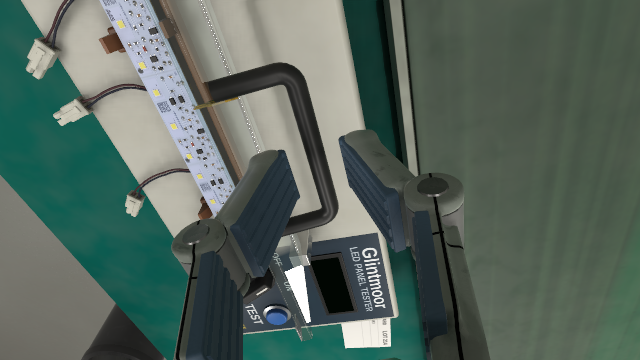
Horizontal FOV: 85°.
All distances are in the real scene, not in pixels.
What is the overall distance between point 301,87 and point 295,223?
0.06 metres

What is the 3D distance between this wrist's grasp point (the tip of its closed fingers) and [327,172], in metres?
0.02

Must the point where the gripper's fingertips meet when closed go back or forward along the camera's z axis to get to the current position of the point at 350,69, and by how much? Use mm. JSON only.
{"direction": "forward", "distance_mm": 83}

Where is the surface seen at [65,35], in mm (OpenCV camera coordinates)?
(-148, -84, 204)

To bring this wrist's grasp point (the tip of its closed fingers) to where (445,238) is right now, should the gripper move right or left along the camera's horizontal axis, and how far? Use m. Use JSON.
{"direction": "right", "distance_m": 0.028}

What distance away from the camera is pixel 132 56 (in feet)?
0.65

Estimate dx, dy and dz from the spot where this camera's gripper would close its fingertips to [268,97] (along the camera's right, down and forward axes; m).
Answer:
(-0.032, -0.052, 0.094)

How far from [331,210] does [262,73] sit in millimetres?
68

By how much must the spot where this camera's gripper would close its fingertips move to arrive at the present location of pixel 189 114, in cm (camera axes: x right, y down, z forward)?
(-8.1, -4.1, 9.1)

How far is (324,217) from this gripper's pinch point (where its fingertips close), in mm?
38

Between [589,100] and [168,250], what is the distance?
1.319 ft

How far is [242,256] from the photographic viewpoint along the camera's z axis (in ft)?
0.34

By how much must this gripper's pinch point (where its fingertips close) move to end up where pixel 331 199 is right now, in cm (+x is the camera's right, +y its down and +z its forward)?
(0.6, 0.8, 2.9)

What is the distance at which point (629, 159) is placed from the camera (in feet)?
0.88

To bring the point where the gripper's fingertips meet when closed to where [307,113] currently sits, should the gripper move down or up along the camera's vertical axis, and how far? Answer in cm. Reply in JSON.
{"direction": "up", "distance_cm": 2.6}

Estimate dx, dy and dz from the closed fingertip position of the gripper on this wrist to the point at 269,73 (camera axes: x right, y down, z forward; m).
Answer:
(-0.017, -0.038, -0.004)

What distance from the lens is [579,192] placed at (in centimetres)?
28.7

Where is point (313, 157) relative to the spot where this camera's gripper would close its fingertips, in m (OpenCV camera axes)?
(-0.002, -0.010, 0.017)

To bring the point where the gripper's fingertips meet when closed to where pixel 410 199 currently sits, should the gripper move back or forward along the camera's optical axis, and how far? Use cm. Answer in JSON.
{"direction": "back", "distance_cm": 3.9}

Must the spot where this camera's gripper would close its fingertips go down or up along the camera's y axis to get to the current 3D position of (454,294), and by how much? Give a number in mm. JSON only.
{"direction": "down", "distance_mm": 21}
